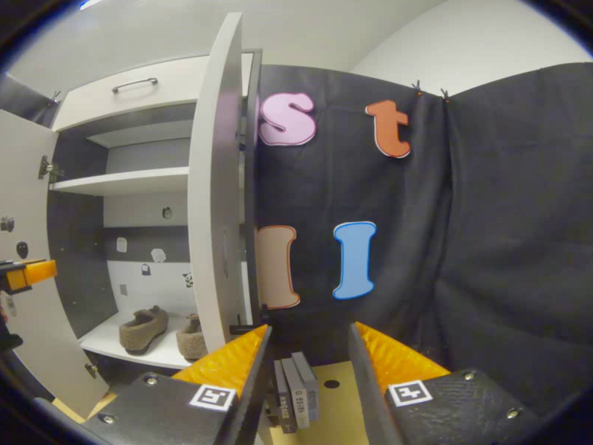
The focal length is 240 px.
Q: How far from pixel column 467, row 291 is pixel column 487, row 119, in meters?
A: 0.751 m
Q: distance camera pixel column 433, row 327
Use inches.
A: 32.0 in
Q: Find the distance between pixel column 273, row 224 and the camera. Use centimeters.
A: 71.7 cm
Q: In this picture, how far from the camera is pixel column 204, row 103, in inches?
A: 5.3 in
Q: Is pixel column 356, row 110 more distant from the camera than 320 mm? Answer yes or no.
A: yes
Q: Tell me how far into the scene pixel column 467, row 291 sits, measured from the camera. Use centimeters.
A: 67.2 cm
